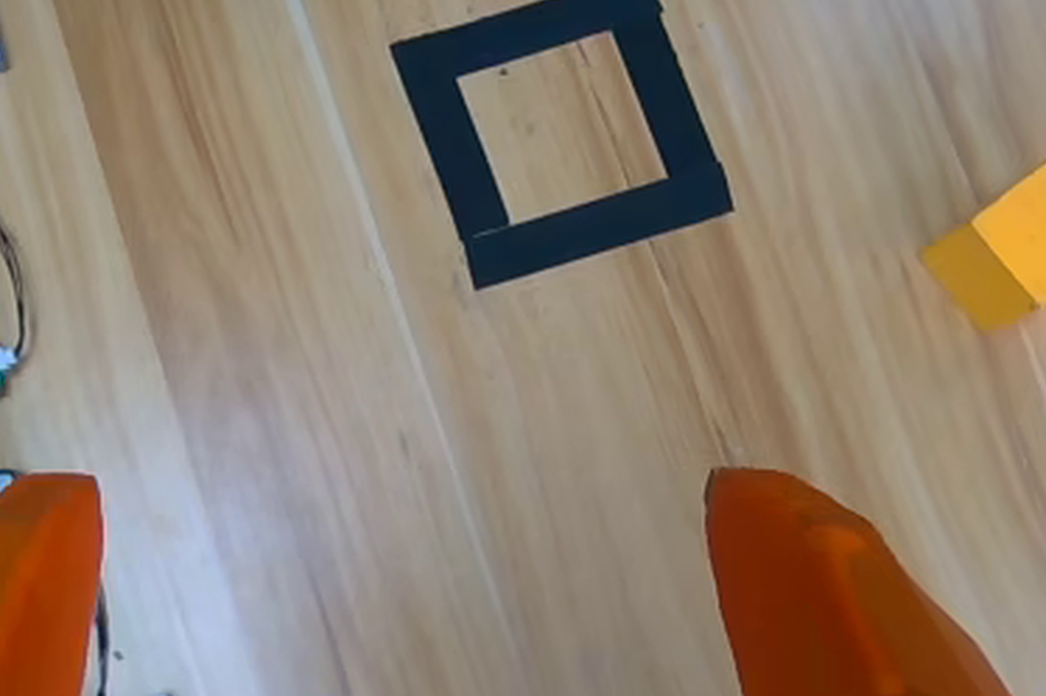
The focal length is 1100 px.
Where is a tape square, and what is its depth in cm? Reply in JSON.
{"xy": [440, 160], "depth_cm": 41.5}
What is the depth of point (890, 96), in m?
0.414
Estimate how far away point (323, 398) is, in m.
0.406
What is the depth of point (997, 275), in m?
0.375
